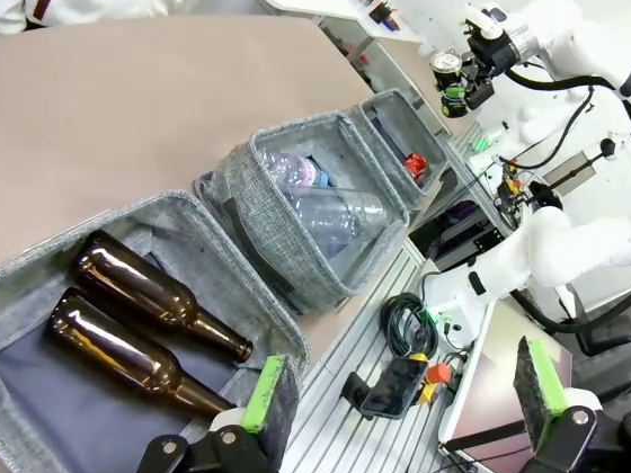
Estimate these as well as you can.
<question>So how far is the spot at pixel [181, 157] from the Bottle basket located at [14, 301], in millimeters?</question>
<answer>Around 289 millimeters, point to point.</answer>
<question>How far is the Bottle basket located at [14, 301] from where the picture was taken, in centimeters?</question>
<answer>It's 27.9 centimeters away.</answer>
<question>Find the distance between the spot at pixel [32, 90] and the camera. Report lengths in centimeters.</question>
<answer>The spot at pixel [32, 90] sits about 38.5 centimeters away.</answer>
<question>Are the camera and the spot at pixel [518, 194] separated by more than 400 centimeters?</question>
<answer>no</answer>
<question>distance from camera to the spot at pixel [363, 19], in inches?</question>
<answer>About 69.0 inches from the camera.</answer>
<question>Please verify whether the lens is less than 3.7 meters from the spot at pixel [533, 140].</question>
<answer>yes</answer>
